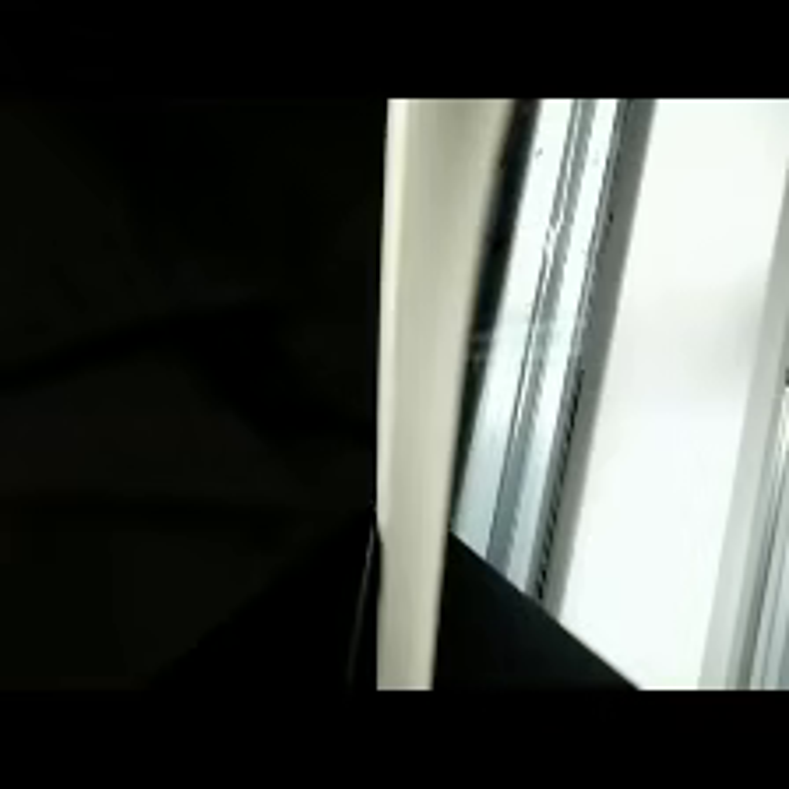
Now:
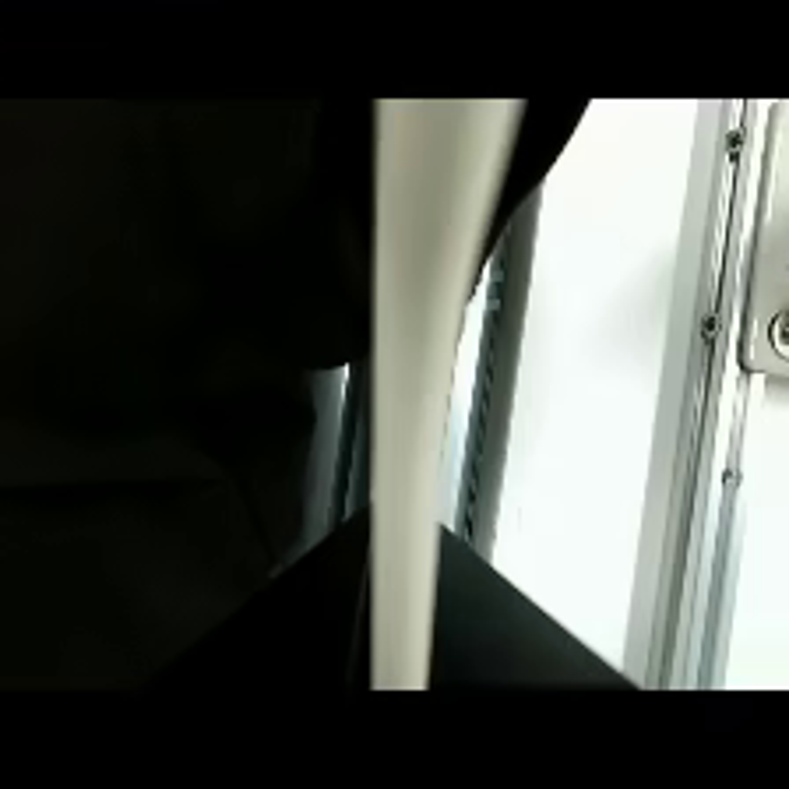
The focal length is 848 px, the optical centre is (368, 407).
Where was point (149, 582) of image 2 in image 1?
[242, 594]
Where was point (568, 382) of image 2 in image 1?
[647, 429]
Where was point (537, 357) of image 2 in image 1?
[616, 404]
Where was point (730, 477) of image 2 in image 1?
out of view
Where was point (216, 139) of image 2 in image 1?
[322, 196]
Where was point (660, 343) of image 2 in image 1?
[742, 395]
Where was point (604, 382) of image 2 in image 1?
[683, 431]
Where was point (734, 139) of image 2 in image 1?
out of view
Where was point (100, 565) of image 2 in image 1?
[200, 575]
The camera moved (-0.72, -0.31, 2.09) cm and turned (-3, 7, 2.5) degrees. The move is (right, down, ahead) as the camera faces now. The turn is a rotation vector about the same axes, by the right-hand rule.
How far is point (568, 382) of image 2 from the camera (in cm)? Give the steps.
Match in image 1: (647, 429)
Lens distortion: small
Without the rotation = (647, 429) rotated by (3, -7, -2.5) degrees = (536, 375)
Shift in x = 536 - 568 = -32 px
Pixels from centre = 536 - 368 = 168 px
Depth = (focal length * move right - pixels from centre * move ahead) / shift = (848 * (-0.72) - 168 * 2.09) / (-32) = (-610.56 - 351.12) / (-32) = -961.68 / (-32) = 30.1 cm
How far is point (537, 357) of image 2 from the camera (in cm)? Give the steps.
Match in image 1: (616, 404)
Lens distortion: small
Without the rotation = (616, 404) rotated by (3, -7, -2.5) degrees = (506, 352)
Shift in x = 506 - 537 = -31 px
Pixels from centre = 506 - 368 = 138 px
Depth = (focal length * move right - pixels from centre * move ahead) / shift = (848 * (-0.72) - 138 * 2.09) / (-31) = (-610.56 - 288.42) / (-31) = -898.98 / (-31) = 29.0 cm
